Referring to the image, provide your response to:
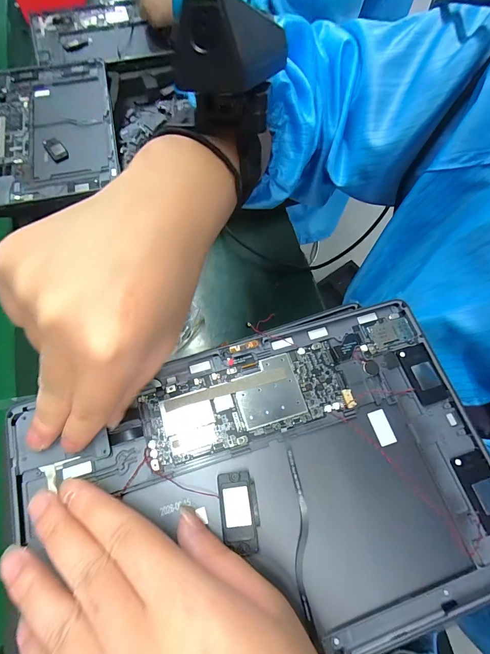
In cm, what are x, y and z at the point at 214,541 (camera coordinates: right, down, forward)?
(-1.5, 10.2, 13.9)

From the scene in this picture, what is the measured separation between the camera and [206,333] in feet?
1.289

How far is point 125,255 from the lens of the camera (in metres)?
0.129

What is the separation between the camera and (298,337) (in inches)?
7.92

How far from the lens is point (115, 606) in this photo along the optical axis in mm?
106

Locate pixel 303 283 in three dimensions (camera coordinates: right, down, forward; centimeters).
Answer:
(7.8, -5.6, 42.1)

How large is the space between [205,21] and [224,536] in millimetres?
227

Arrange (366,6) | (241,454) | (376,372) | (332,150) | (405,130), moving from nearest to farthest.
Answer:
(241,454) → (376,372) → (405,130) → (332,150) → (366,6)

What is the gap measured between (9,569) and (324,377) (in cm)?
18.1

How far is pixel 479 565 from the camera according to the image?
0.154 meters

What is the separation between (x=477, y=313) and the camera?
194mm

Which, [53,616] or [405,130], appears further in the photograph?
[405,130]

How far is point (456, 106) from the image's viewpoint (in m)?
0.213

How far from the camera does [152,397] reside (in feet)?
0.591

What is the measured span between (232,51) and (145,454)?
0.191m

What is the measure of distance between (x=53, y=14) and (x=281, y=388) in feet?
2.574

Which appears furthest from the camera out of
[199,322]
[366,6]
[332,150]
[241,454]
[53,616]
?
[366,6]

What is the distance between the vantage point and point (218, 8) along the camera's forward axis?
0.122 metres

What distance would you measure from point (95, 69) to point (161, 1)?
17.2 cm

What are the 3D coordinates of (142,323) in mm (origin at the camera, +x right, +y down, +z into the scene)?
(-41, -1, 122)

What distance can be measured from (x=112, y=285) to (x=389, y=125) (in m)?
0.223

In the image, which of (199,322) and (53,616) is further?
(199,322)

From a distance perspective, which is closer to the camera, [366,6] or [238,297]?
[238,297]
